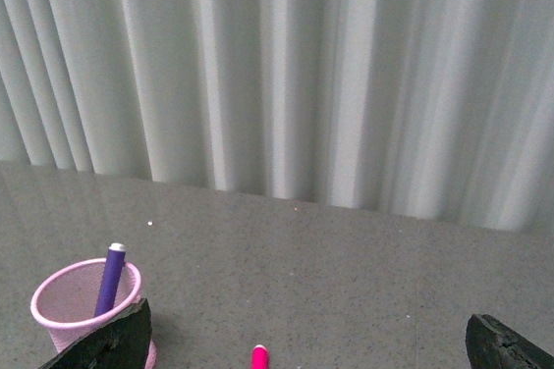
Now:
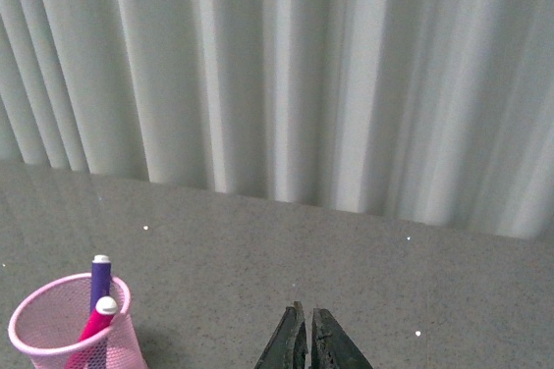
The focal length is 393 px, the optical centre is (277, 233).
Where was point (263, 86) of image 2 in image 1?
[261, 88]
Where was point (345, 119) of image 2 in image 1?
[339, 118]
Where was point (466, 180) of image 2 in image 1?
[454, 175]
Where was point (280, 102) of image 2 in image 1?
[277, 103]
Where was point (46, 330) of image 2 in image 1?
[62, 311]
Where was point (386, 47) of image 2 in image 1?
[376, 50]
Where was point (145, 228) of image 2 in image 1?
[149, 223]
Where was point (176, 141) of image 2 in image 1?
[178, 142]
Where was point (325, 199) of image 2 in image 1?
[321, 196]
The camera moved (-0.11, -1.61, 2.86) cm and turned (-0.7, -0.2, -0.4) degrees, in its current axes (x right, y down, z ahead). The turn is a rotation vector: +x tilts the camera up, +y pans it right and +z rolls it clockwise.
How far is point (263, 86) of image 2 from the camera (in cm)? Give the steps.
Match in image 1: (261, 88)
Lens distortion: small
With the camera's turn undone = (261, 88) rotated by (0.7, 0.2, 0.4) degrees = (263, 82)
Parallax in y = 82 - 86 = -4 px, too small to triangulate
Depth ≈ 61.9 cm
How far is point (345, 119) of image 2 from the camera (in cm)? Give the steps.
Match in image 1: (339, 118)
Lens distortion: small
With the camera's turn undone = (339, 118) rotated by (0.7, 0.2, 0.4) degrees = (341, 113)
Parallax in y = 113 - 119 = -6 px, too small to triangulate
Depth ≈ 58.2 cm
